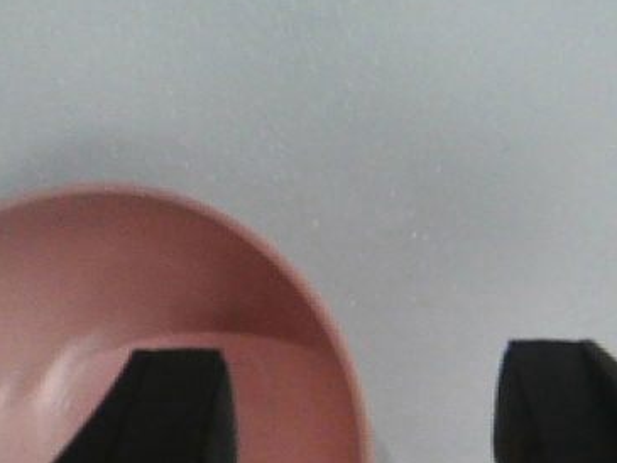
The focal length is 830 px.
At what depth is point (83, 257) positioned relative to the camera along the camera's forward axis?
20.8cm

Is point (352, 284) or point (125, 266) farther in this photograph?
point (352, 284)

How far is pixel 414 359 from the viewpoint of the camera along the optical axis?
248 mm

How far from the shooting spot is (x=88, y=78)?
0.256m

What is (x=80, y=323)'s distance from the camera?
228mm

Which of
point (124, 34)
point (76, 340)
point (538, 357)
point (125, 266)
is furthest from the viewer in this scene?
point (124, 34)

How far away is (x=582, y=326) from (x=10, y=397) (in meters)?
0.163

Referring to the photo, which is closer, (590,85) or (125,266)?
(125,266)

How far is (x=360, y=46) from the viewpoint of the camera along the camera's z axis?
0.254 meters

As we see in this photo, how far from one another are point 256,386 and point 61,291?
0.188ft

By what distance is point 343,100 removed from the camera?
253mm

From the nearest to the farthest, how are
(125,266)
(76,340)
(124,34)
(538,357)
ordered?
(538,357) → (125,266) → (76,340) → (124,34)

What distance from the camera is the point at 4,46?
0.261m

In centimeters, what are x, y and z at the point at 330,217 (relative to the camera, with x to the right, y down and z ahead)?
(0.7, -0.4, 25.1)

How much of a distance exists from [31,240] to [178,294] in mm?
39

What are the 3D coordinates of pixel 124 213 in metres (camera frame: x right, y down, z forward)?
(-0.044, -0.004, 0.201)

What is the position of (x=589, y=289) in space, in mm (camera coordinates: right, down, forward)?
(83, 17, 245)

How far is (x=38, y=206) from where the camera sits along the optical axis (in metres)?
0.199

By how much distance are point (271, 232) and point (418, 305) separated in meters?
0.049

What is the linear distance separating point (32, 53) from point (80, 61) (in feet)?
0.051

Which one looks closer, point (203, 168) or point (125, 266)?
point (125, 266)

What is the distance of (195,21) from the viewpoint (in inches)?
10.09

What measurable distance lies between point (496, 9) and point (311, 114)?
0.066 m
